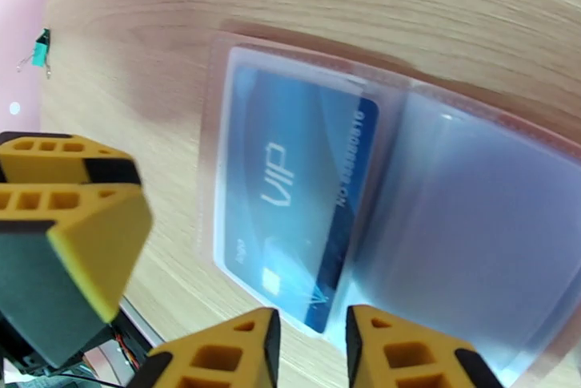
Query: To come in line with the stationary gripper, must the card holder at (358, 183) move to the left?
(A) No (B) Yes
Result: (B) Yes
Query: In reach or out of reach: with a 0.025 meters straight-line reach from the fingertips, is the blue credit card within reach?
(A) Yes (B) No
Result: (B) No
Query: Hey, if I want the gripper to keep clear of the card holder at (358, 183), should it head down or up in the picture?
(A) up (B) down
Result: (B) down
